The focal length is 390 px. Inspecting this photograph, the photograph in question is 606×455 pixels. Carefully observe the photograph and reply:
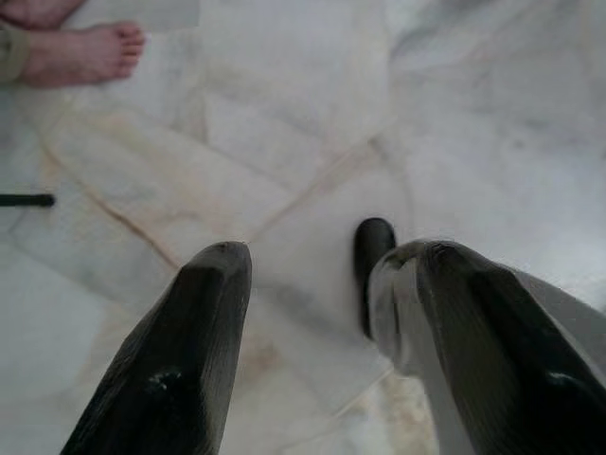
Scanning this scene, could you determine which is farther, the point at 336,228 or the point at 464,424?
the point at 336,228

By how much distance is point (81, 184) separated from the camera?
745 millimetres

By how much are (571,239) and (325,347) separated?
437 mm

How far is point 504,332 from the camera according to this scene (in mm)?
64

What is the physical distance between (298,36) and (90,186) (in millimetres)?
485

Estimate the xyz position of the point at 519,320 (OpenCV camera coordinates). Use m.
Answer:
(0.036, 0.016, 0.064)

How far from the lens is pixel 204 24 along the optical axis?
2.350 feet

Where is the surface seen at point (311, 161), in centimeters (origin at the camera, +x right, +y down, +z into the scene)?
(1.0, -10.9, 66.6)

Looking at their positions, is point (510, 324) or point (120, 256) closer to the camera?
point (510, 324)

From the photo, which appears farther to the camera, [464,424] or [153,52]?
[153,52]

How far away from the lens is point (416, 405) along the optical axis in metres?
0.63

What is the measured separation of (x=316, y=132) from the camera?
2.198ft

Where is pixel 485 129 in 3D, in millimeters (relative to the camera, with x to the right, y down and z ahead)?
(301, -160, 643)

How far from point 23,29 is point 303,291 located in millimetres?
701

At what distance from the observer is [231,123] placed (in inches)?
27.11

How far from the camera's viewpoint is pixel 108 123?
2.446 ft

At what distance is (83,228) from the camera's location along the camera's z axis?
0.73 m

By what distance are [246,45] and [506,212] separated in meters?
0.54

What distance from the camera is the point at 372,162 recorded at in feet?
2.15

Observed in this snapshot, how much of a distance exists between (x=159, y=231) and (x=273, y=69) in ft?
1.17

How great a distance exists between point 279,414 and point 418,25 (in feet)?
2.34
